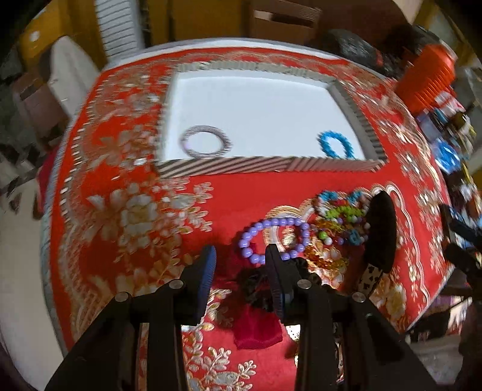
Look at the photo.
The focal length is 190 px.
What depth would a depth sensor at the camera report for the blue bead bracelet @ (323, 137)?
10.0in.
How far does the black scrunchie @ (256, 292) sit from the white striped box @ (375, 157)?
11.0in.
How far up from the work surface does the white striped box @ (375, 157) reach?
1.4in.
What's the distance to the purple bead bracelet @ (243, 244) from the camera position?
6.9in.
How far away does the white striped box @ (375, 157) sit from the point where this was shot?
9.6in.
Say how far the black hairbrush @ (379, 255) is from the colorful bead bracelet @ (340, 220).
2.8in.
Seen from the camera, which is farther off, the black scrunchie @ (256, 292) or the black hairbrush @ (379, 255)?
The black hairbrush.
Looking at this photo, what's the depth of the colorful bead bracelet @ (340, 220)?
8.0in.
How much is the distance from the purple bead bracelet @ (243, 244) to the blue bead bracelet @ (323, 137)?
8.0in.
